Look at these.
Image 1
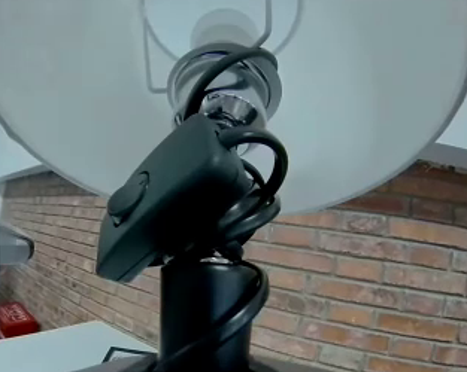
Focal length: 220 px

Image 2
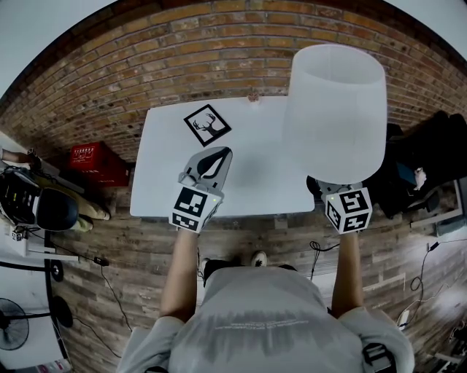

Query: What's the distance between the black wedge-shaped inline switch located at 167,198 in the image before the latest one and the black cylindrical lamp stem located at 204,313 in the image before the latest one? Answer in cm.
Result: 5 cm
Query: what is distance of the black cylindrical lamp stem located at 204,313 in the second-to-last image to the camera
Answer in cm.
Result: 7 cm
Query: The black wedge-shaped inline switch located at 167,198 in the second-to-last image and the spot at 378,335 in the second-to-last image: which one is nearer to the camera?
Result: The black wedge-shaped inline switch located at 167,198 in the second-to-last image
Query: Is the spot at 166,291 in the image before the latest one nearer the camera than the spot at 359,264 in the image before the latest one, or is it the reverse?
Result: The spot at 166,291 in the image before the latest one
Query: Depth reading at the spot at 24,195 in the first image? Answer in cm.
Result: 124 cm
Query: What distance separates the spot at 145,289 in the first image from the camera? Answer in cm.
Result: 68 cm
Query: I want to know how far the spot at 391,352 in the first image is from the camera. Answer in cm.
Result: 41 cm
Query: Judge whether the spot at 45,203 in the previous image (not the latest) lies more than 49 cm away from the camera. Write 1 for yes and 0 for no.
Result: 1
